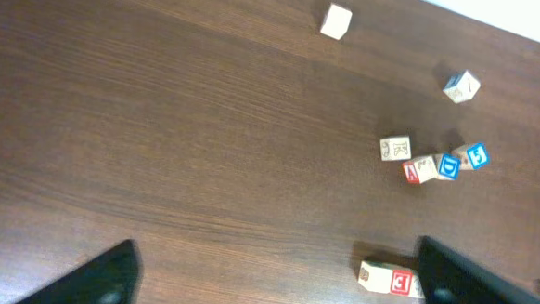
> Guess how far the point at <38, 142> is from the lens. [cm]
36.7 cm
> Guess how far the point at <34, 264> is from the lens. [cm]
35.8 cm
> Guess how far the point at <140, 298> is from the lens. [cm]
37.3 cm
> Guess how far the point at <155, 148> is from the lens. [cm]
38.6 cm
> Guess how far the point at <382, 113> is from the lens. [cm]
43.8 cm
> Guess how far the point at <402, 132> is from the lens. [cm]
44.0 cm
